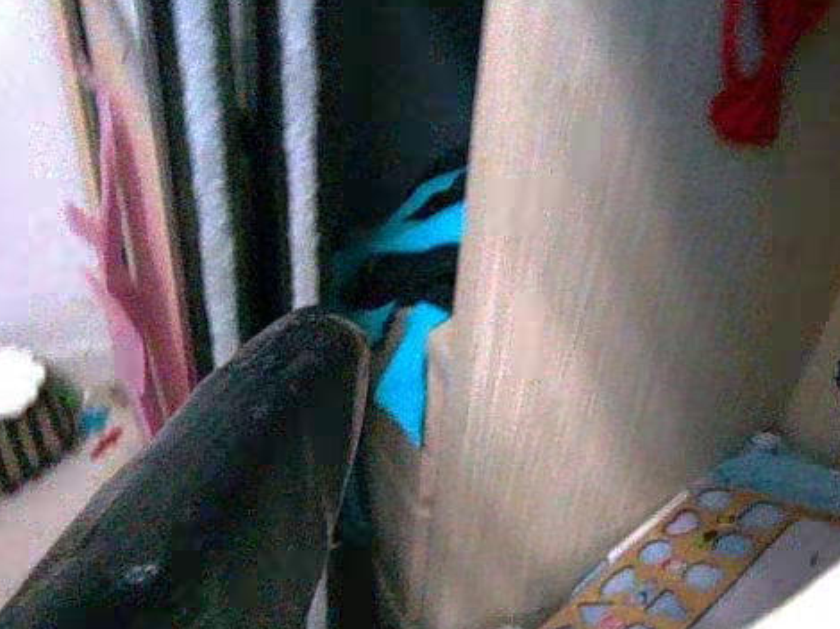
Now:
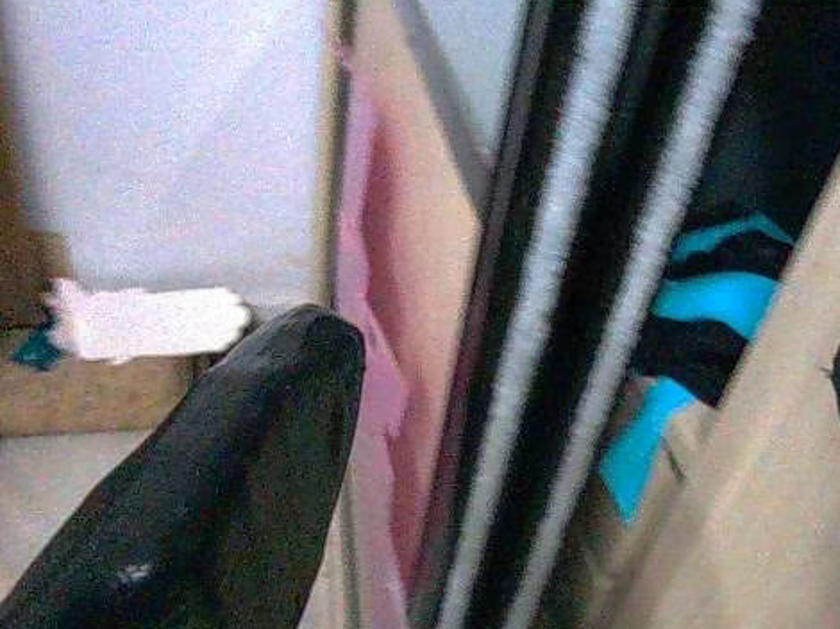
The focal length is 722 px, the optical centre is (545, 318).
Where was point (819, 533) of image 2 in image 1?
[578, 406]
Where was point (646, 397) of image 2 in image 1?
[406, 327]
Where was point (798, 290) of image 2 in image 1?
[479, 180]
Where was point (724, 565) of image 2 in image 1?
[502, 453]
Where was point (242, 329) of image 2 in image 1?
[40, 387]
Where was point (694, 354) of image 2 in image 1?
[439, 277]
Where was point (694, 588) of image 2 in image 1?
[482, 482]
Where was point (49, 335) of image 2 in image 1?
out of view
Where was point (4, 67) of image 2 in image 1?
out of view
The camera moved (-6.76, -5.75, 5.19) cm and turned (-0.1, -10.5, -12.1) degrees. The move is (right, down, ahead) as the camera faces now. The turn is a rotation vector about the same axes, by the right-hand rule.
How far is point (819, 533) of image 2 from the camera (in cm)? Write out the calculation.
Same point in image 1: (578, 406)
Lens distortion: small
Corrected for the turn = (578, 406) rotated by (0.1, 10.5, 12.1) degrees = (692, 426)
Disparity in x = 692 - 819 = -127 px
Pixels from centre = 692 - 545 = 147 px
Depth = (focal length * move right - pixels from centre * move ahead) / disparity = (722 * (-6.76) - 147 * 5.19) / (-127) = (-4880.72 - 762.93) / (-127) = -5643.65 / (-127) = 44.4 cm
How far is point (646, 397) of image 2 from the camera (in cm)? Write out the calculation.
Same point in image 1: (406, 327)
Lens distortion: small
Corrected for the turn = (406, 327) rotated by (0.1, 10.5, 12.1) degrees = (540, 311)
Disparity in x = 540 - 646 = -106 px
Pixels from centre = 540 - 545 = -5 px
Depth = (focal length * move right - pixels from centre * move ahead) / disparity = (722 * (-6.76) - (-5) * 5.19) / (-106) = (-4880.72 - (-25.95)) / (-106) = -4854.77 / (-106) = 45.8 cm
